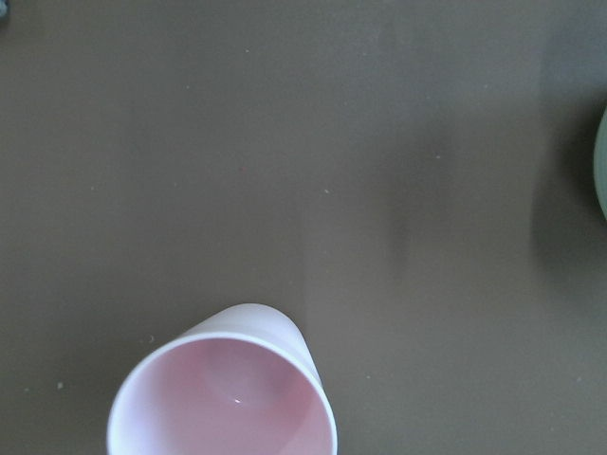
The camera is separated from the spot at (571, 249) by 23 centimeters.
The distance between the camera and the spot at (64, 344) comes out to 23 centimeters.
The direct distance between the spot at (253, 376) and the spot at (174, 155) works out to 12 centimeters.
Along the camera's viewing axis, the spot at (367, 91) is 22 centimeters out.
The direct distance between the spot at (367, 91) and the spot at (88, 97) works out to 14 centimeters.
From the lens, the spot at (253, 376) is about 23 centimeters away.
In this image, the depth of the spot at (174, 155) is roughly 23 centimeters.
